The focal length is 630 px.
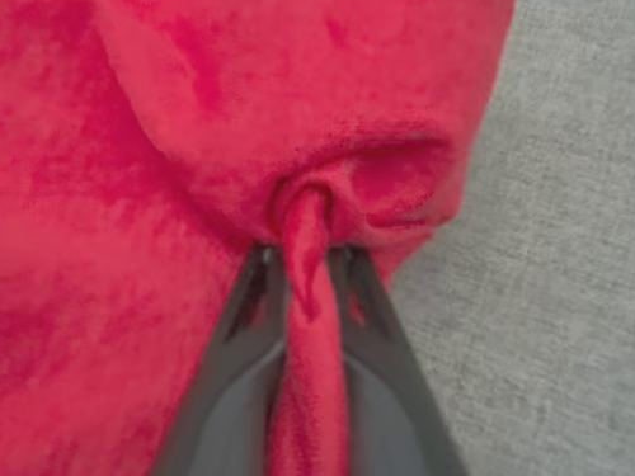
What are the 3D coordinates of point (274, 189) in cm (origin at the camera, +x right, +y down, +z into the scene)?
(-0.6, -0.7, 9.3)

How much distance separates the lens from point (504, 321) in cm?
12.9

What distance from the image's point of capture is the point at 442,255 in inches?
5.37

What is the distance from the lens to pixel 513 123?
156 millimetres

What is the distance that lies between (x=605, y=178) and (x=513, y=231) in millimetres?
28

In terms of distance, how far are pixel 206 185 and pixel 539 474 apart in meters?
0.077

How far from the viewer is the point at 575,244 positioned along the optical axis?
0.138 m

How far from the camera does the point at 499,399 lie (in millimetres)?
121

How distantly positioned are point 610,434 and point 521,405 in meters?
0.016

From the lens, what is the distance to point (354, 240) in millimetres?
94

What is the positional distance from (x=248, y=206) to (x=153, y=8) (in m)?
0.044

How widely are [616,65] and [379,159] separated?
0.352 ft

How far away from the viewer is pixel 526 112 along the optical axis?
0.519 ft

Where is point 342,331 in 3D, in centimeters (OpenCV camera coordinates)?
(0.3, 1.2, 8.0)

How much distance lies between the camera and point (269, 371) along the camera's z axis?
75 millimetres

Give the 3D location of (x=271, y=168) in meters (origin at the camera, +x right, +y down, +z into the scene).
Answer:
(-0.007, -0.010, 0.092)

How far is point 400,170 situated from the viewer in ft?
0.312
